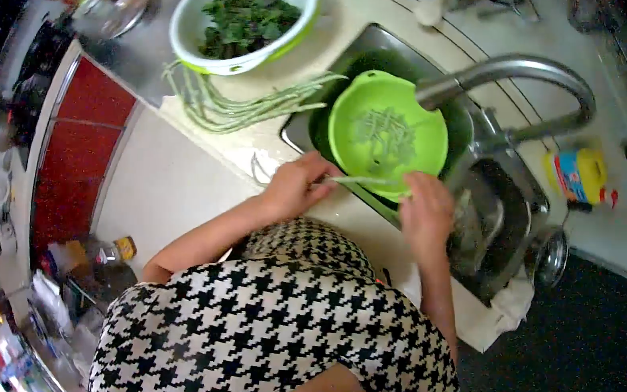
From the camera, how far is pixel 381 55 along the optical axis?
531mm

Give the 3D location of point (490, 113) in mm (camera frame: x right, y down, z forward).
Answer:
(401, -195, 424)

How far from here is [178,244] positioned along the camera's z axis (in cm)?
31.2

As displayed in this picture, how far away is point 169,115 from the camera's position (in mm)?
509

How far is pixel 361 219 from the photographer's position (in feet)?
1.652

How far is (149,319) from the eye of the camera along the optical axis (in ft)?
0.483

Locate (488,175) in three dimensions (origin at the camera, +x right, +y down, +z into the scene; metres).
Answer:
(0.444, -0.060, 0.501)

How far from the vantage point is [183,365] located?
134 mm

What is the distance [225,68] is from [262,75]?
0.114m

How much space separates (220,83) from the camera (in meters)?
0.490

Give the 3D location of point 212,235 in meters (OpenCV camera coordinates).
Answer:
(-0.139, 0.053, 0.315)

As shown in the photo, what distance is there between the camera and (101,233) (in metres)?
1.325

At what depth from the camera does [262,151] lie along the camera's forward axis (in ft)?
1.638

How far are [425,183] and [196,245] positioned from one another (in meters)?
0.341

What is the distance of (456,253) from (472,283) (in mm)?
109
